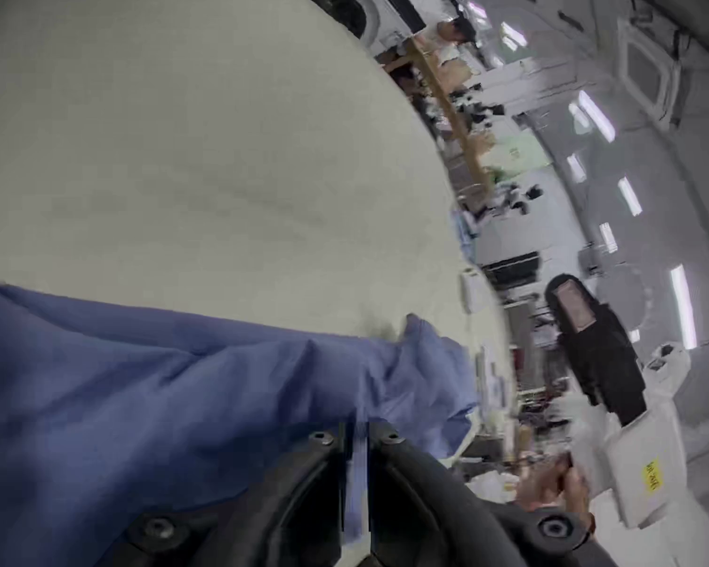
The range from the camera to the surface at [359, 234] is 25.6 centimeters.
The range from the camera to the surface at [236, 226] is 14.1 centimeters.
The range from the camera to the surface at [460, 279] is 62.0 centimeters.
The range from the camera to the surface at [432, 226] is 51.9 centimeters.
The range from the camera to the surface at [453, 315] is 47.8 centimeters.
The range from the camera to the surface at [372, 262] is 26.4 centimeters.
